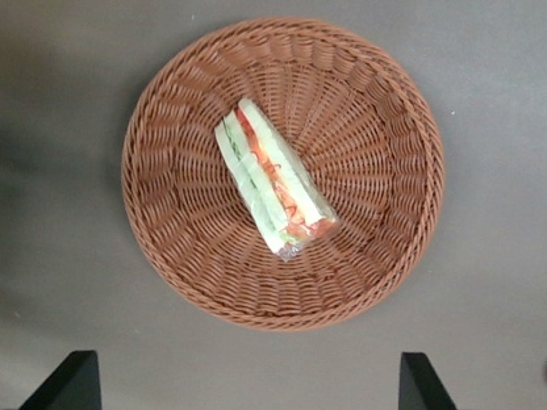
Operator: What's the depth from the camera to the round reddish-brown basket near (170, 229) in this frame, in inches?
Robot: 19.9 in
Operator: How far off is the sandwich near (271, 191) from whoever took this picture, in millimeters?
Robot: 414 mm
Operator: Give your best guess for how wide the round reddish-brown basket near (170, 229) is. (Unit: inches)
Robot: 11.5 in
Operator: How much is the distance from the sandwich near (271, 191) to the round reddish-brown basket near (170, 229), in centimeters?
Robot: 14.3 cm
